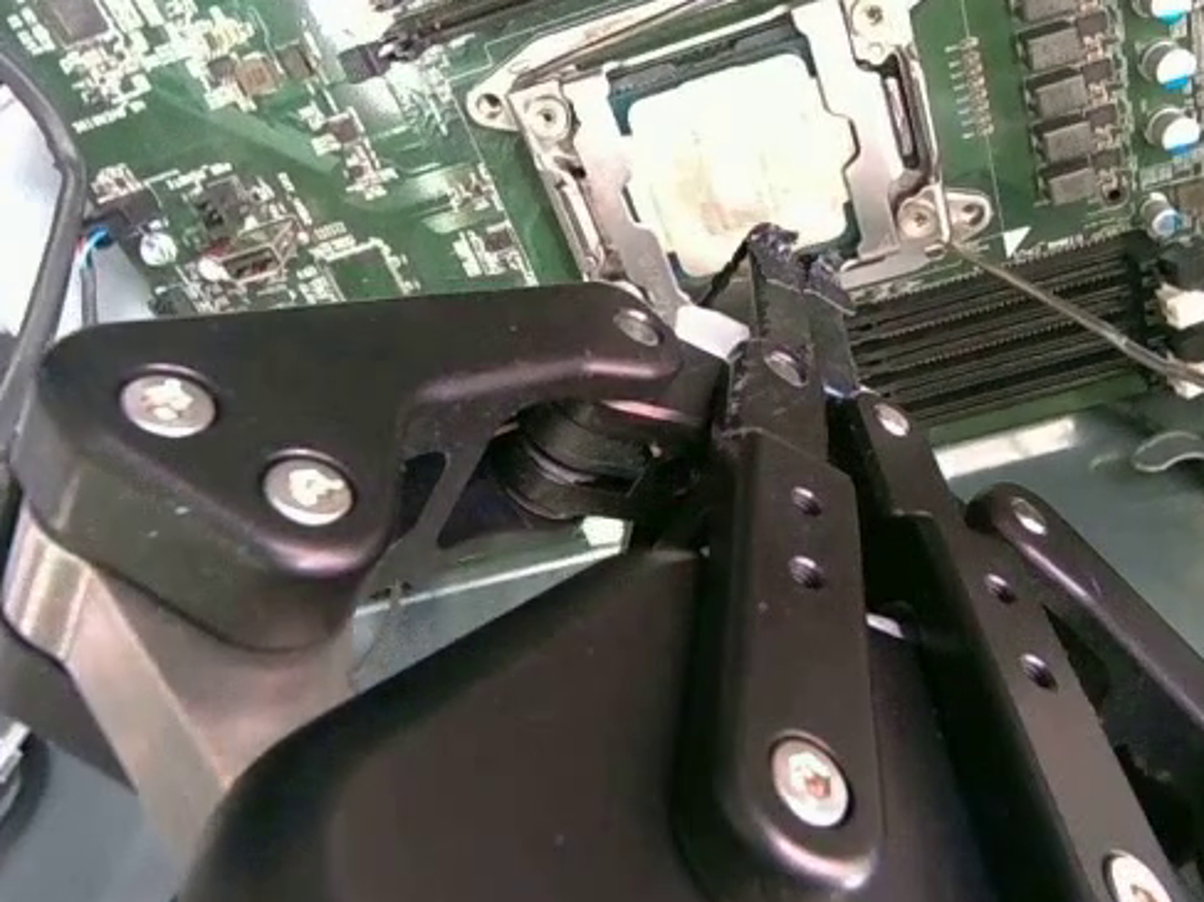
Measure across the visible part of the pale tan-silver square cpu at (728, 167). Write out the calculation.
True size: about 4.9 cm
Edge pixels: (631, 196), (854, 132)
Size in the image = sqrt((854 - 631)^2 + (196 - 132)^2) = 232 px
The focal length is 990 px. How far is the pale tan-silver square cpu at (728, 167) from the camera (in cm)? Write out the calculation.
Depth = focal length * true size / size in the image = 990 * 4.9 / 232 = 20.9 cm
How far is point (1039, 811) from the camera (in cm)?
6.8
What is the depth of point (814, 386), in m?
0.124
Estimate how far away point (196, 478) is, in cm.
6.5
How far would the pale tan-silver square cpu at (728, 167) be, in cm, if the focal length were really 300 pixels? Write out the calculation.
Depth = focal length * true size / size in the image = 300 * 4.9 / 232 = 6.3 cm
